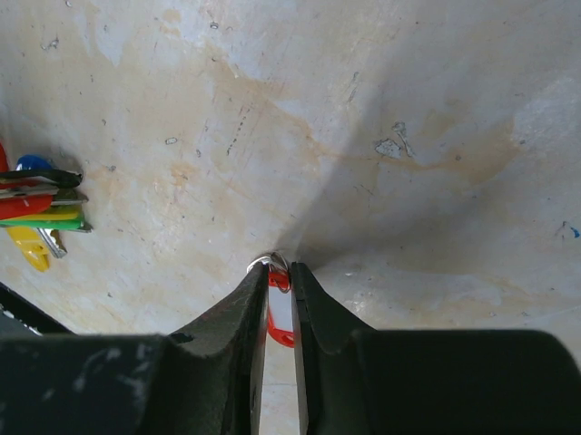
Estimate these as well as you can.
[request] Find the depth of point (x=423, y=244). I need it in inches. Number only.
[reply] 4.9
[request] Find the depth of point (x=263, y=159). I need it in inches. Number only.
[reply] 5.2
[request] Find the depth of point (x=215, y=100). I need it in inches. Number only.
[reply] 5.0
